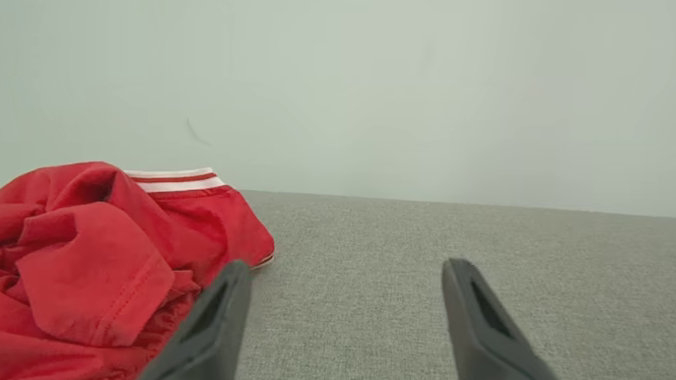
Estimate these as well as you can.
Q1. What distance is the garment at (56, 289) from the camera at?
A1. 8.2 inches

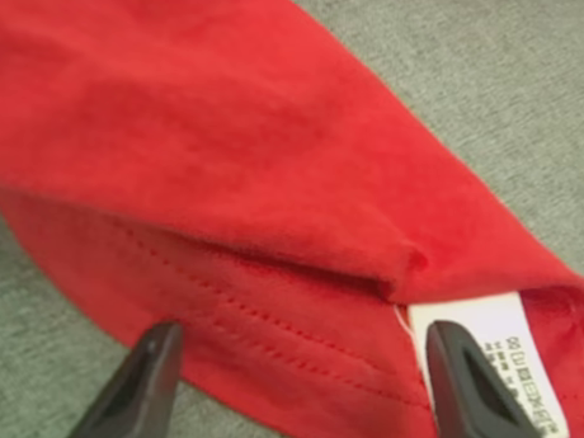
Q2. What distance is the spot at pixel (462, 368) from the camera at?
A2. 3.5 inches

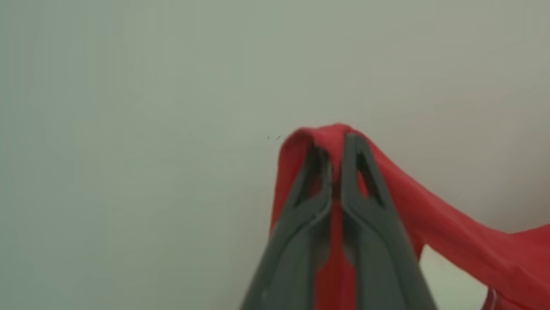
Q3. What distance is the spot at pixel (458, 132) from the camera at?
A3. 10.5 inches

